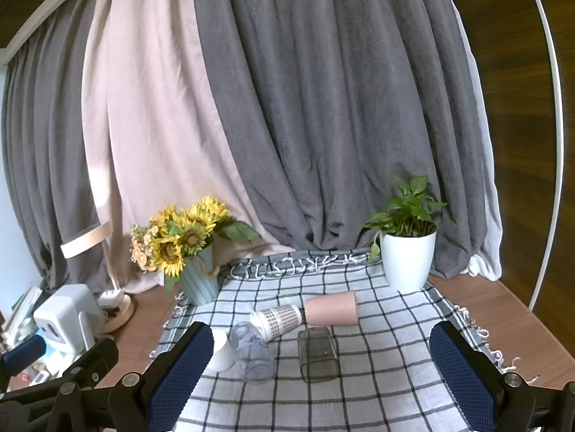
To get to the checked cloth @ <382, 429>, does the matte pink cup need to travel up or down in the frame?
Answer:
down
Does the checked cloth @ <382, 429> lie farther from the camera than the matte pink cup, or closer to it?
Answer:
closer
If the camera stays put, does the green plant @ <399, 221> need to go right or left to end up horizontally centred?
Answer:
left
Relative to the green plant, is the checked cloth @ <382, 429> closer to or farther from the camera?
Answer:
closer
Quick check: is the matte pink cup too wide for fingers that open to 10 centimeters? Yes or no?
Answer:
no
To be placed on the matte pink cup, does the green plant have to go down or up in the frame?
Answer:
down
